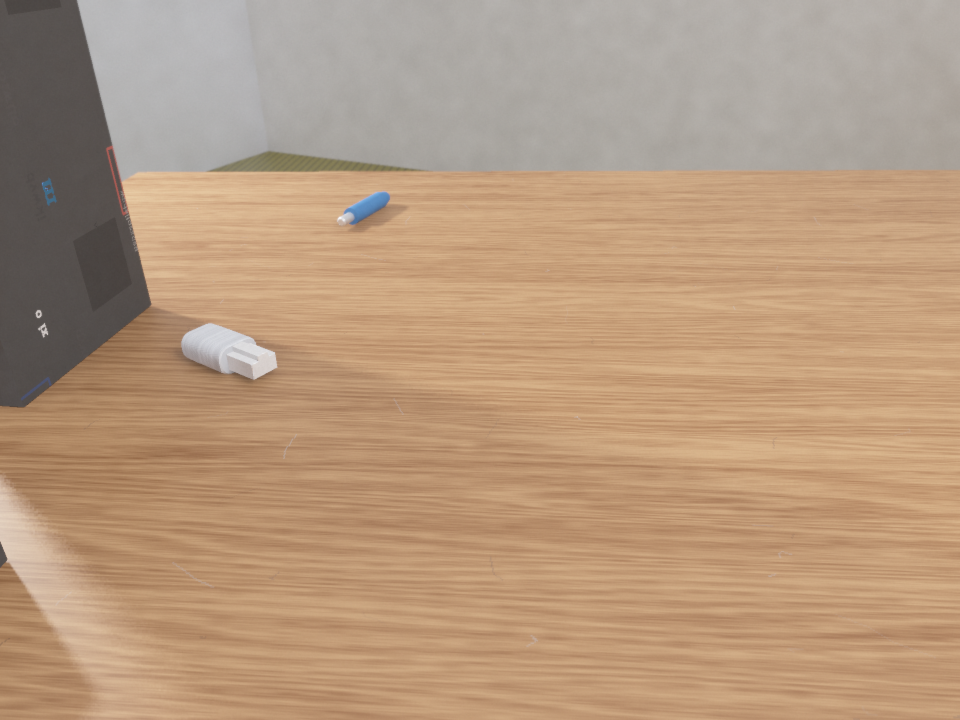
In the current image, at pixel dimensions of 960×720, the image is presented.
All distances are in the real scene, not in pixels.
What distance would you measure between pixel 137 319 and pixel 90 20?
140.22 inches

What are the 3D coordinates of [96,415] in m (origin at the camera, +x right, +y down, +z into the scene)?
(-0.138, 0.020, 0.286)

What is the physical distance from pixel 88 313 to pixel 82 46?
105mm

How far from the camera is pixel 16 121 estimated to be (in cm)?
28.0

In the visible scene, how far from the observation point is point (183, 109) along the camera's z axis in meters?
3.795

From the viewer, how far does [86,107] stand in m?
0.317

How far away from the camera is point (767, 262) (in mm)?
397

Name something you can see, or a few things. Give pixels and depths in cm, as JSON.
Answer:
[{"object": "plug", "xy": [227, 351], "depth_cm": 30.5}]

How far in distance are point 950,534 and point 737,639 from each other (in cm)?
7.7

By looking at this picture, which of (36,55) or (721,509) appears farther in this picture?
(36,55)

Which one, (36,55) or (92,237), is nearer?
(36,55)

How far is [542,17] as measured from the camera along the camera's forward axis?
10.810ft

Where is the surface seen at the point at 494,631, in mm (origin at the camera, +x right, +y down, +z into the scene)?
(4, 66, 193)

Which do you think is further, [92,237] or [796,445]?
[92,237]

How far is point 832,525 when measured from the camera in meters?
0.223

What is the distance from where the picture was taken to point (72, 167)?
0.310m

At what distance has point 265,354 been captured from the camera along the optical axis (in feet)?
0.989

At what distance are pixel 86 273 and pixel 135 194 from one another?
23.6cm
